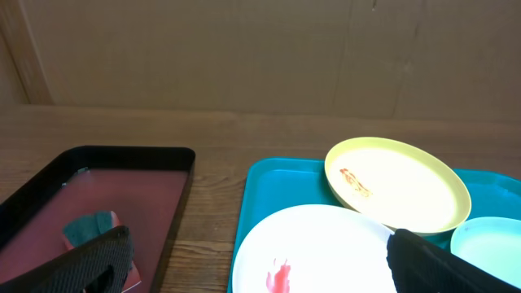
Can you tell me the distance from the gripper's fingers to the yellow-green plate at (391, 182)?
[1] 350 millimeters
[2] 204 millimeters
[3] 1031 millimeters
[4] 601 millimeters
[1] 350 millimeters
gripper has to go right for the white plate at (317, 243)?
[1] No
[2] Yes
[2] Yes
How far is the white plate at (317, 243) in front of your fingers, counting only the gripper's forward direction?
[1] 33 millimeters
[2] 143 millimeters
[3] 69 millimeters
[4] 296 millimeters
[2] 143 millimeters
By how much, and which way, is the tray at (286, 181) off to the side of the gripper?
[1] 38 millimeters right
[2] 38 millimeters left
[1] 38 millimeters right
How much further along its pointing direction must the tool tip go to reach the level of the tray at (286, 181)?
[1] 261 millimeters
[2] 443 millimeters
[3] 153 millimeters
[4] 752 millimeters
[1] 261 millimeters
